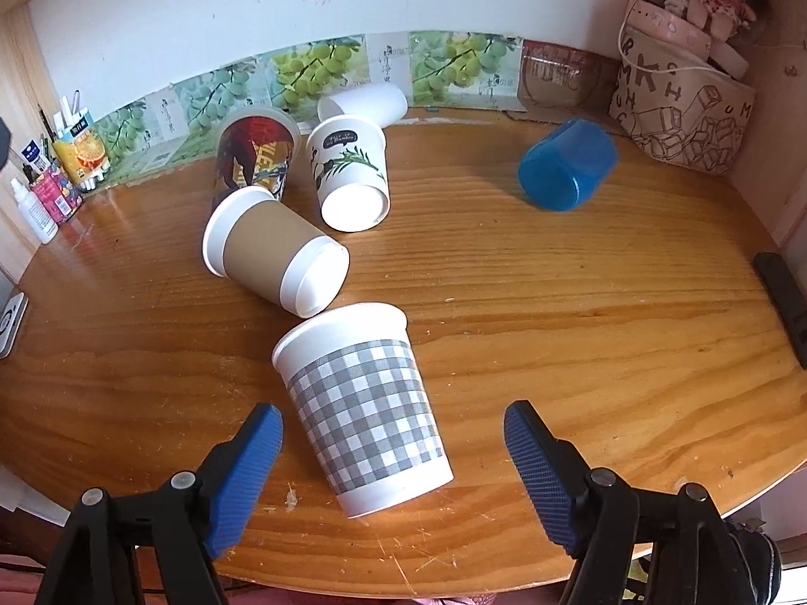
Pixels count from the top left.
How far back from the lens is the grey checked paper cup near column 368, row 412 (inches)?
5.6 inches.
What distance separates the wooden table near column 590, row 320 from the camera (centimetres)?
21.9 centimetres.
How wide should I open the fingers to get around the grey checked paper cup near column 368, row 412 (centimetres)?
5.9 centimetres.
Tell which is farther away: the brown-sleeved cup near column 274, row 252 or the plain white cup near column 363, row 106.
The plain white cup.
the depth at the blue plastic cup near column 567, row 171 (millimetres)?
240 millimetres.
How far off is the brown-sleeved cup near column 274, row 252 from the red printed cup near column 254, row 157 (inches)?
4.5 inches.
